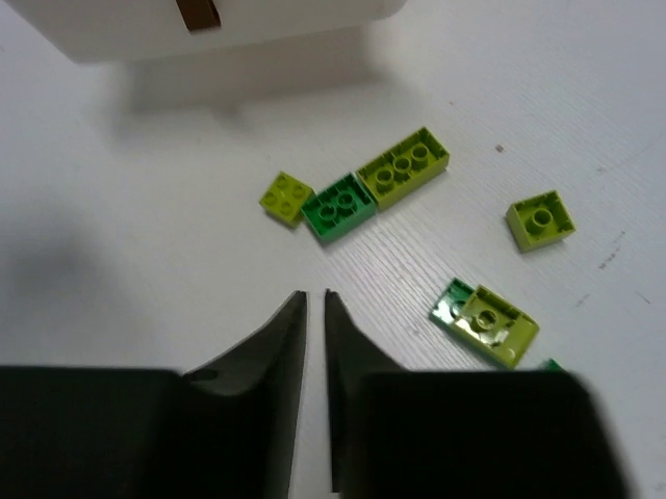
Q: Project the centers of the yellow-green lego located at (287, 192) and the green lego located at (419, 158) onto the image's horizontal axis. Which end of the resulting interval, right or left, comes from the yellow-green lego located at (287, 192)?
A: left
Q: In a mirror-image copy of this picture, where would the yellow-green lego located at (287, 192) be relative to the green lego located at (419, 158): left or right?
A: right
